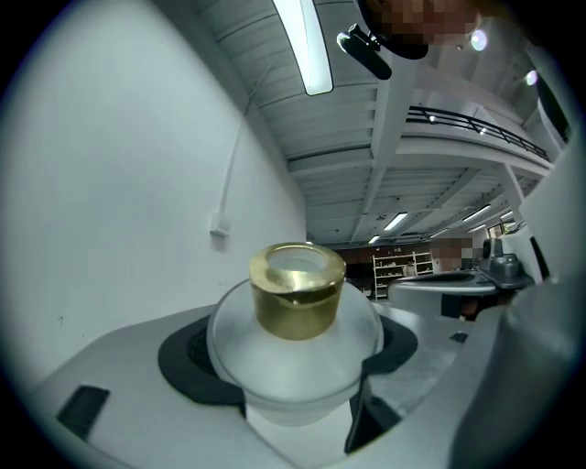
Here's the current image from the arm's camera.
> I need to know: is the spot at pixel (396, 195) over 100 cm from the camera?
yes
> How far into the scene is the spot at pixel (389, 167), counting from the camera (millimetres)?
1739 mm
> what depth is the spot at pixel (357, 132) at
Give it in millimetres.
1260 mm
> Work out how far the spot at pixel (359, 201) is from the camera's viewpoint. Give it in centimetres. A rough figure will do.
282 cm
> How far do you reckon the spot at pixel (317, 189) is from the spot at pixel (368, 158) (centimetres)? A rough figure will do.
112 cm
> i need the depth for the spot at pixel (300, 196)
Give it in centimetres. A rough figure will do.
235 cm
